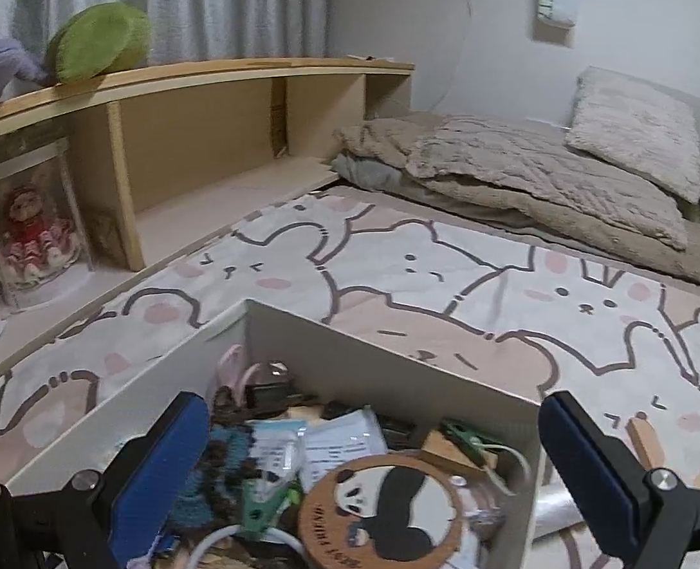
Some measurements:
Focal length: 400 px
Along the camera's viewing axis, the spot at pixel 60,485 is 18 cm out.
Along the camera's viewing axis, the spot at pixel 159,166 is 76 cm out.
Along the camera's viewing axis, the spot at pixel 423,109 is 122 cm out.
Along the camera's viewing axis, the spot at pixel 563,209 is 73 cm out.
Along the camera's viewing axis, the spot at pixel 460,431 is 27 cm out.
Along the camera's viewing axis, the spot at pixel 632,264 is 68 cm out.
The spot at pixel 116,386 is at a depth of 35 cm.
